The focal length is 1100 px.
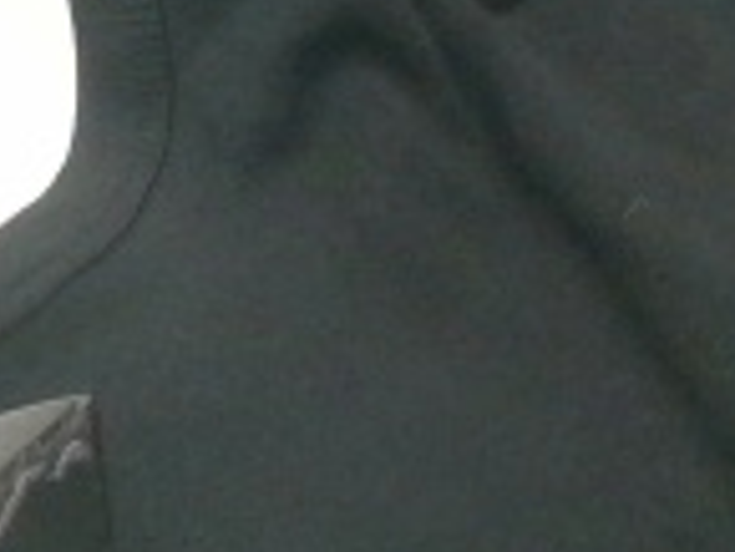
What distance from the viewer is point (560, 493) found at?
0.496 ft

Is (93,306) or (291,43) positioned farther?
(291,43)

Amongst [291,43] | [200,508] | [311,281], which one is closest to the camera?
[200,508]

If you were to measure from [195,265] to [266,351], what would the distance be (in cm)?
2.1

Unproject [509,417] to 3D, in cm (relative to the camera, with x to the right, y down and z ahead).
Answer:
(2.1, 2.1, 16.0)

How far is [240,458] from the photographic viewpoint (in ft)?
0.513

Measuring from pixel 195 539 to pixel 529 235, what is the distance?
73 mm

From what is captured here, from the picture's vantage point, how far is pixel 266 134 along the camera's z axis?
194 mm

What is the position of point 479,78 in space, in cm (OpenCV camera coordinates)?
(2.1, -3.6, 20.3)

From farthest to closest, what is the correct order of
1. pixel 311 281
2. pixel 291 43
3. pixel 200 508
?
pixel 291 43, pixel 311 281, pixel 200 508

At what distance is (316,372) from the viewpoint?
16.5cm

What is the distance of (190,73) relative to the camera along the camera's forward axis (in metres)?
0.202

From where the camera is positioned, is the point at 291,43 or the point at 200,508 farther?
the point at 291,43

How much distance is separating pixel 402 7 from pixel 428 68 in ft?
0.046

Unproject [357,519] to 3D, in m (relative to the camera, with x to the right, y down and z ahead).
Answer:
(-0.001, 0.033, 0.150)

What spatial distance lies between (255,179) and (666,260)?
0.069m

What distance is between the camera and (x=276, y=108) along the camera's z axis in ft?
0.644

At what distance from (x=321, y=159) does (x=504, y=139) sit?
3.2cm

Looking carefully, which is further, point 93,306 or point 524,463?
point 93,306

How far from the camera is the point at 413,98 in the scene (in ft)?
0.656

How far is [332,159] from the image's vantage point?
0.191 meters

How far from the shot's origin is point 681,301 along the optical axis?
0.164 meters

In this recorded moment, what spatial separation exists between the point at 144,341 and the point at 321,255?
0.100ft
